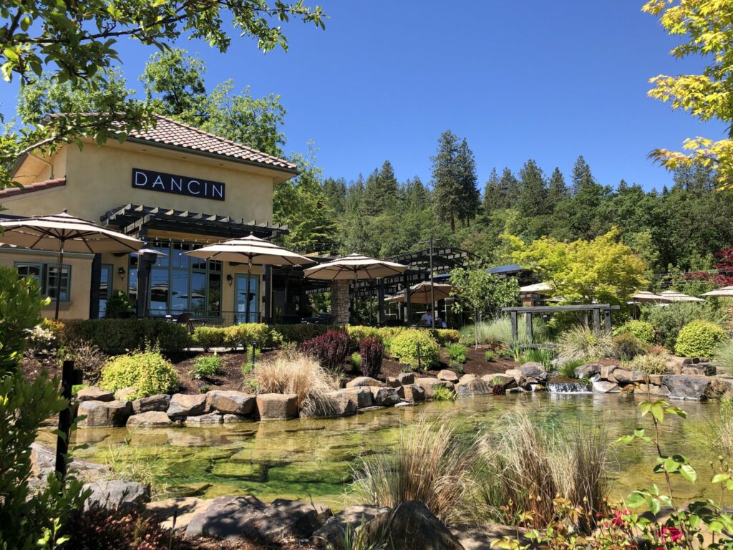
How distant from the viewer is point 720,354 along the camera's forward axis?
34.6ft

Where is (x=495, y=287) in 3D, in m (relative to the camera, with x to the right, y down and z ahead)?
(5.65, 0.55, 20.55)

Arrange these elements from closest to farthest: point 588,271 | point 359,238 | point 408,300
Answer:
1. point 588,271
2. point 408,300
3. point 359,238

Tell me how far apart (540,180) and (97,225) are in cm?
6738

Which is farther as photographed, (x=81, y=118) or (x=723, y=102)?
(x=723, y=102)

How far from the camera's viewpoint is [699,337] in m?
12.6

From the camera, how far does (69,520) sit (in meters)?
2.09

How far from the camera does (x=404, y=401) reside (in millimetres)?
9031

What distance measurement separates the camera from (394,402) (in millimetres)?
8773

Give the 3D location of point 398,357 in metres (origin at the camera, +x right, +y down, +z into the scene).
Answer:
(0.80, 2.07, 11.75)

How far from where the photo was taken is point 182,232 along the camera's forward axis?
1377cm

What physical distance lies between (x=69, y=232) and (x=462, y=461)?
9.71m

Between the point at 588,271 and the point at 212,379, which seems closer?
the point at 212,379

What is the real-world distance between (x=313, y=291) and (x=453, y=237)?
28.4 m

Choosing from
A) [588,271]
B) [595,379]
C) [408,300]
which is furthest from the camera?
[408,300]

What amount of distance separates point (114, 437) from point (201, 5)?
197 inches

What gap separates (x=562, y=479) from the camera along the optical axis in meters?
3.00

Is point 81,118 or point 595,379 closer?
point 81,118

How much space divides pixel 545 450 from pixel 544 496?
307mm

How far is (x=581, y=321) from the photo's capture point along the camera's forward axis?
54.7 ft

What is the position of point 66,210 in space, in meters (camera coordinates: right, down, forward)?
(-8.40, -1.82, 13.19)

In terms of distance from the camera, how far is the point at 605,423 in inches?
262

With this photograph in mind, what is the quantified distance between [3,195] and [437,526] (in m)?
13.4
